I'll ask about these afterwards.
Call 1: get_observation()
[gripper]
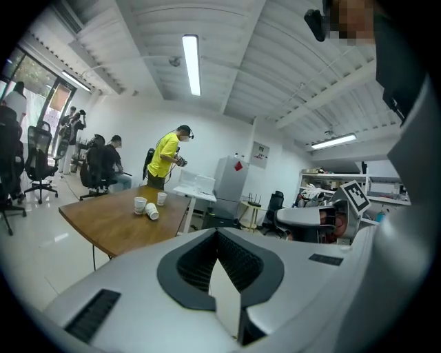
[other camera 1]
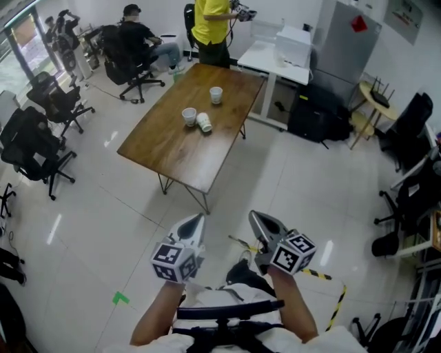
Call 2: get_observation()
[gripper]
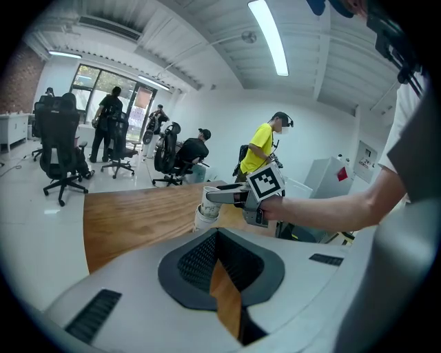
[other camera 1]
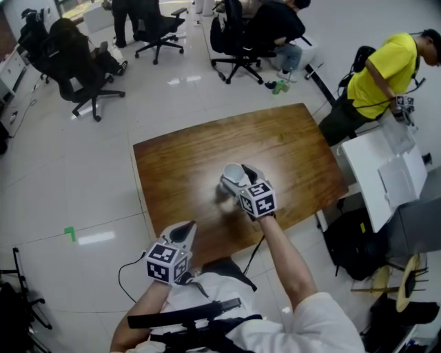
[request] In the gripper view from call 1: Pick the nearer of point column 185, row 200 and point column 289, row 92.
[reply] The nearer one is point column 185, row 200.
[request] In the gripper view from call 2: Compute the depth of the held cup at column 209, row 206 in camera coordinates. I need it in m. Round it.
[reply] The camera is 0.3 m from the held cup at column 209, row 206.
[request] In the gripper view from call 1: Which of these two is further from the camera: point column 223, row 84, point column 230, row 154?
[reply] Probably point column 230, row 154.
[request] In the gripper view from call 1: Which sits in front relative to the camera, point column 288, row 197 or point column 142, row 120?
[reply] Looks like point column 142, row 120.
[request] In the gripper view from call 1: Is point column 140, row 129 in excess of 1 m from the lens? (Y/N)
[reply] Y
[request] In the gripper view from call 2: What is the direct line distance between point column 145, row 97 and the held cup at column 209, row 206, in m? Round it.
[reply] 5.3 m
